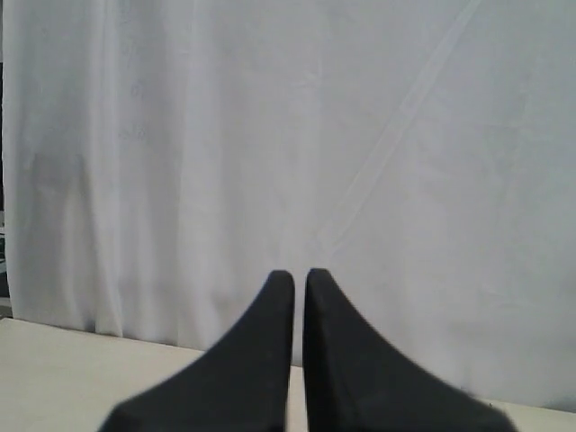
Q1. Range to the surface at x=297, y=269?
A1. Roughly 73.6 centimetres from the viewpoint.

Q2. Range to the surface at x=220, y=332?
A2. Roughly 80.3 centimetres from the viewpoint.

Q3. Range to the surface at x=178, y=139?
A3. Roughly 74.2 centimetres from the viewpoint.

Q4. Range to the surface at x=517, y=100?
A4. Roughly 60.3 centimetres from the viewpoint.

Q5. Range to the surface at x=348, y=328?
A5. Roughly 8.6 centimetres from the viewpoint.

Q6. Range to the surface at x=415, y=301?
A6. Roughly 69.4 centimetres from the viewpoint.

